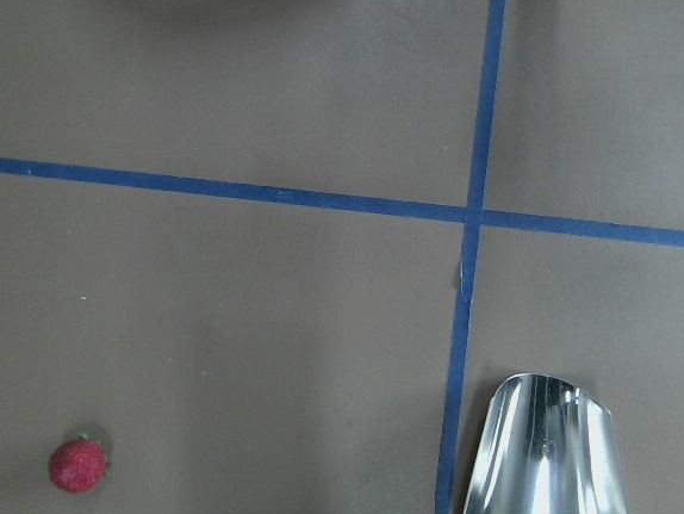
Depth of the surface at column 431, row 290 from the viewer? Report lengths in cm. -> About 34.6 centimetres
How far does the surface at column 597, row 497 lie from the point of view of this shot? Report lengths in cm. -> About 32.7 centimetres
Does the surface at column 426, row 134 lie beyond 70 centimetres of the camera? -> No
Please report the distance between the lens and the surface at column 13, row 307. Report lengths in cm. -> About 35.5 centimetres
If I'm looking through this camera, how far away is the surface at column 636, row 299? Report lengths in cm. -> About 34.1 centimetres
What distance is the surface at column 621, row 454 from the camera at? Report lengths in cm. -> About 34.1 centimetres
